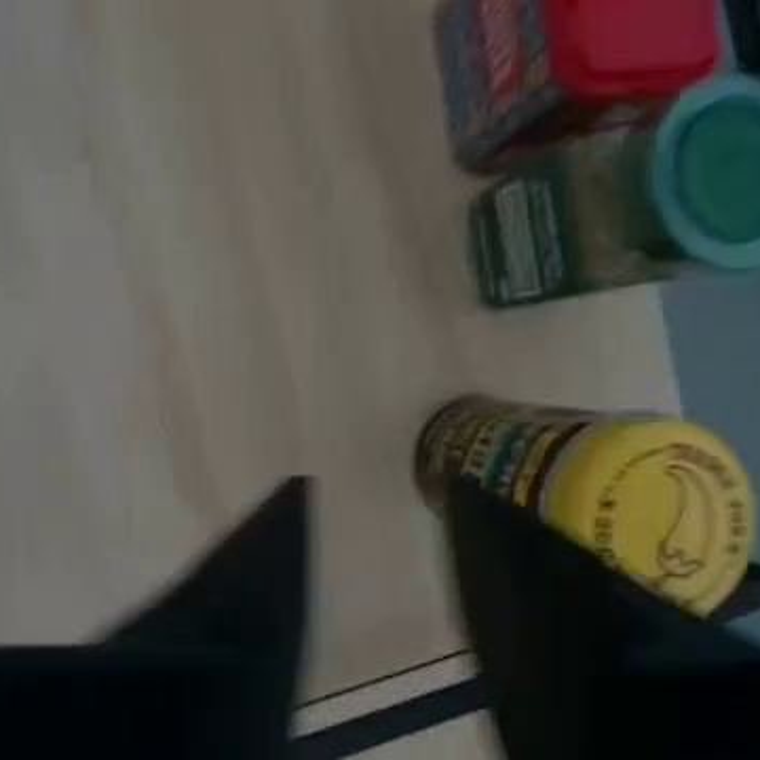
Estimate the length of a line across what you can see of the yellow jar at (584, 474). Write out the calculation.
Actual span ≈ 10.6 cm
Opposite edges: (434, 415), (754, 542)
Span in pixels = √((754 - 434)² + (542 - 415)²) = 344 px
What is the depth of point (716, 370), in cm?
127.9
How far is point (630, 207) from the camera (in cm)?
16.2
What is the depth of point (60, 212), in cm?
36.7
